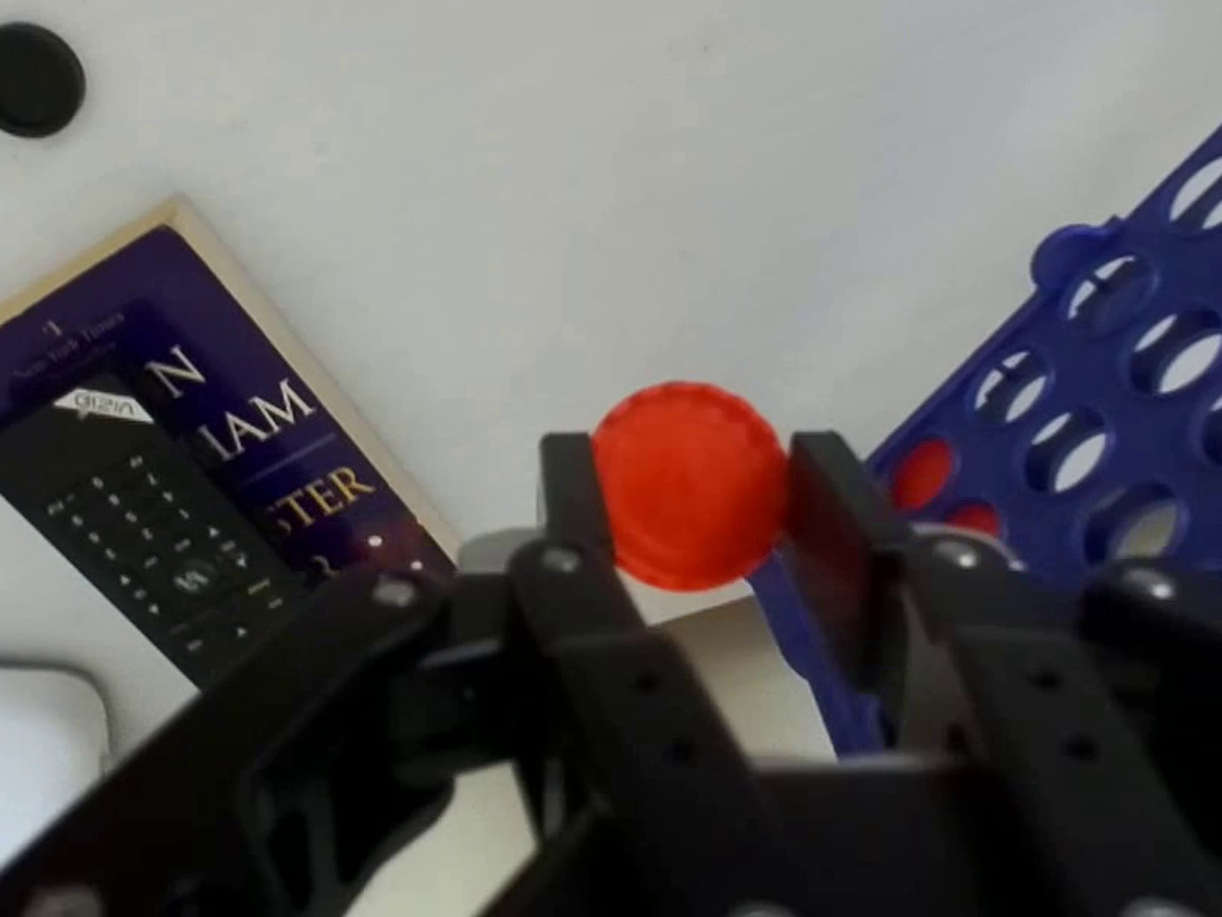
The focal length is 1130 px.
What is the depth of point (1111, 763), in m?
0.087
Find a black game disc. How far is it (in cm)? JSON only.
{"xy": [25, 70], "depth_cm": 31.9}
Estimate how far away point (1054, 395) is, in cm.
29.1
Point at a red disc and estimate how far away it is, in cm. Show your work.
Position in the image: (682, 443)
Edges: (674, 383), (717, 584)
Size in the image = √((717 − 674)² + (584 − 383)²) = 206 px
Actual size ≈ 2.9 cm
Distance from the camera = focal length × actual size / size in the image = 1130 × 2.9 / 206 = 15.9 cm
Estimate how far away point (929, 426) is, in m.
0.326
